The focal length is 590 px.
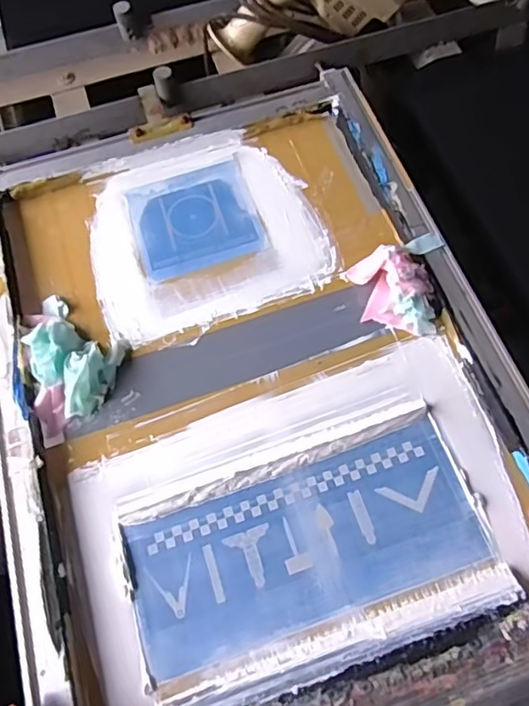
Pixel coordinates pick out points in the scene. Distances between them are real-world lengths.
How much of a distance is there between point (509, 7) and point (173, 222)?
627 millimetres

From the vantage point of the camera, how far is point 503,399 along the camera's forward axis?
60.7 cm

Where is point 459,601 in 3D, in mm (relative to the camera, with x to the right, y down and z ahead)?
(178, 224, 544)

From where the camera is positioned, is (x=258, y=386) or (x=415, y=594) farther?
(x=258, y=386)

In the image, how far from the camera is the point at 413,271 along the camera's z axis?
0.661m

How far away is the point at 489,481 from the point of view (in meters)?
0.598

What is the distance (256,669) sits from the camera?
541 mm

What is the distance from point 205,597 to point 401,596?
0.184 metres

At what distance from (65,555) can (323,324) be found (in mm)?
362

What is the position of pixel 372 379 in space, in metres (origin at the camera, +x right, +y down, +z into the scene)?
(0.119, 0.028, 0.651)

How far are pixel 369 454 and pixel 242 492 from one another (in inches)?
5.37

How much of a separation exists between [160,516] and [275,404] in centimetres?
16.2

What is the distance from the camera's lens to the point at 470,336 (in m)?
0.640

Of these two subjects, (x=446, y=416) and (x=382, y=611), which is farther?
(x=446, y=416)

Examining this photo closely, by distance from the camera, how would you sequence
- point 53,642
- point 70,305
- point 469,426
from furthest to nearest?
1. point 70,305
2. point 469,426
3. point 53,642

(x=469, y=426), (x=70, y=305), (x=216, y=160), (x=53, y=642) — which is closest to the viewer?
(x=53, y=642)

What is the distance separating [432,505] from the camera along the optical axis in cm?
59.4

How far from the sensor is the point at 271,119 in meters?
0.801

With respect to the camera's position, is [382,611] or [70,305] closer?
[382,611]

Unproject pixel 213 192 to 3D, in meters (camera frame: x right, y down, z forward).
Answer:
(-0.066, -0.211, 0.774)

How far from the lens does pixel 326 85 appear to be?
817 mm

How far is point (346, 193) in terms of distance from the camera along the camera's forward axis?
75.8 centimetres

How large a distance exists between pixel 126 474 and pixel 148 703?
8.03 inches
